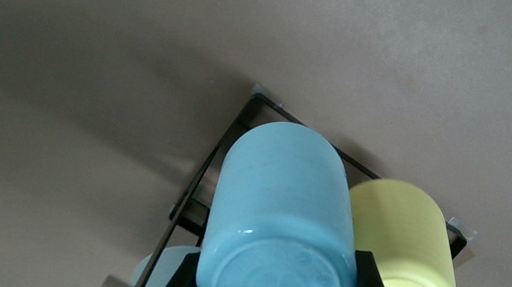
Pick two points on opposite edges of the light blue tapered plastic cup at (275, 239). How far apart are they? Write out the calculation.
Actual size ≈ 5.4 cm
Opposite edges: (204, 239), (352, 239)
Size in pixels = 352 − 204 = 148 px
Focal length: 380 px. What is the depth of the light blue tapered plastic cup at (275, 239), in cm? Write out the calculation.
Depth = focal length × actual size ÷ size in pixels = 380 × 5.4 ÷ 148 = 13.9 cm
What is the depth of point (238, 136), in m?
0.310
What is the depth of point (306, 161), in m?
0.168
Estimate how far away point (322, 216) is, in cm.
13.7
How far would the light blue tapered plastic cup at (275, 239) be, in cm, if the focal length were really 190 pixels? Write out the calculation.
Depth = focal length × actual size ÷ size in pixels = 190 × 5.4 ÷ 148 = 6.9 cm
